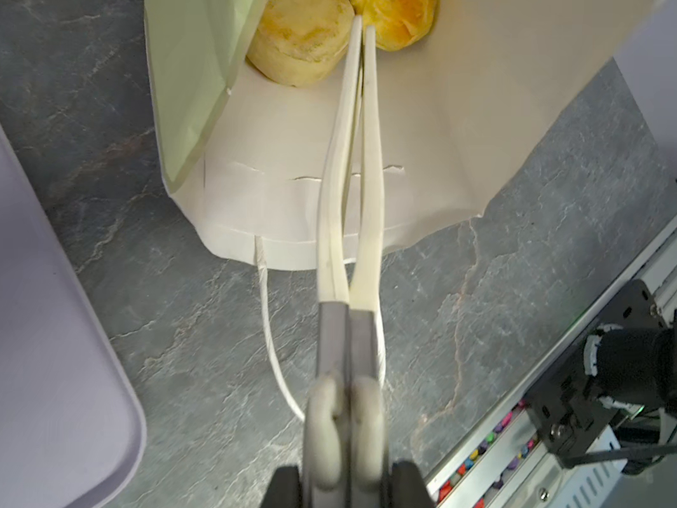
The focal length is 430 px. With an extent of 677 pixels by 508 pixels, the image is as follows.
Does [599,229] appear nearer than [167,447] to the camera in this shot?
No

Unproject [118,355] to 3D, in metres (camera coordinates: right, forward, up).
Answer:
(-0.132, 0.258, -0.057)

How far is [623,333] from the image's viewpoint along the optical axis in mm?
377

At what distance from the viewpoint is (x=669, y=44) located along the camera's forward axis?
0.484m

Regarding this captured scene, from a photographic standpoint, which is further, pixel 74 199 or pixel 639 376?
pixel 639 376

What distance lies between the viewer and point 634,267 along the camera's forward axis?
457 mm

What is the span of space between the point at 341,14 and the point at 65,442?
28.8 cm

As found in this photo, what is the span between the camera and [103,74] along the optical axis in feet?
0.917

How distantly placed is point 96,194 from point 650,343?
42.3 cm

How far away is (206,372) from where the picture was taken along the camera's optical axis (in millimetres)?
275

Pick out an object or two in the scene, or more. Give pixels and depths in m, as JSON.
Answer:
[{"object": "speckled bun", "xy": [303, 27], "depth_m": 0.266}]

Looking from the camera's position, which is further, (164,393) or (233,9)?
(164,393)

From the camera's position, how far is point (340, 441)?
8.7 cm

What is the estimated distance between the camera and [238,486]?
27.2 cm

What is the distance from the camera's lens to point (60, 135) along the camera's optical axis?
0.264 meters

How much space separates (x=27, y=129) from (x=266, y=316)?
18.1 centimetres

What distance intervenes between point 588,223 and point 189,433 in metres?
0.410

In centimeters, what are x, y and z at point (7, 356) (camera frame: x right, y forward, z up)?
(-18.1, 23.4, -5.3)
